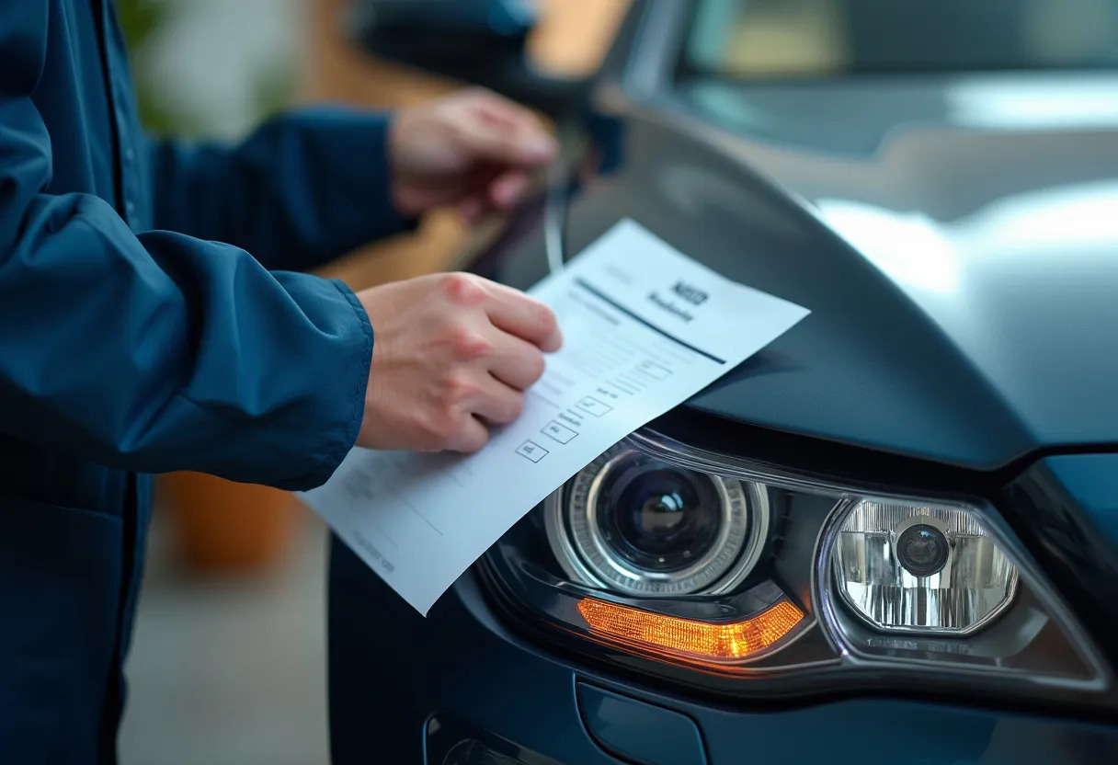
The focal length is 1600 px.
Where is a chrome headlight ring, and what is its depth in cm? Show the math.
Pixel: (630, 578)
Edge pixels: (547, 525), (764, 542)
Span in pixels = √((764 - 547)² + (542 - 525)²) = 218 px
True span ≈ 14.6 cm
Distance = focal length × true span / span in pixels = 1600 × 14.6 / 218 = 107.2 cm
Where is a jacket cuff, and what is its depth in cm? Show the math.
Pixel: (355, 396)
Edge pixels: (319, 485), (363, 306)
Span in pixels = √((363 - 319)² + (485 - 306)²) = 184 px
True span ≈ 12.7 cm
Distance = focal length × true span / span in pixels = 1600 × 12.7 / 184 = 110.4 cm
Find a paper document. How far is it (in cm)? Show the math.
Pixel: (563, 417)
Edge pixels: (361, 556), (724, 279)
Span in pixels = √((724 - 361)² + (556 - 279)²) = 457 px
True span ≈ 32.7 cm
Distance = focal length × true span / span in pixels = 1600 × 32.7 / 457 = 114.5 cm
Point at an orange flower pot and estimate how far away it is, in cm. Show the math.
Pixel: (227, 522)
Edge pixels: (159, 505), (290, 538)
Span in pixels = √((290 - 159)² + (538 - 505)²) = 135 px
True span ≈ 23.4 cm
Distance = focal length × true span / span in pixels = 1600 × 23.4 / 135 = 277.3 cm
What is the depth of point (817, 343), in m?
1.091
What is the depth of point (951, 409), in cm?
102.0
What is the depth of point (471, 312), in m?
1.144
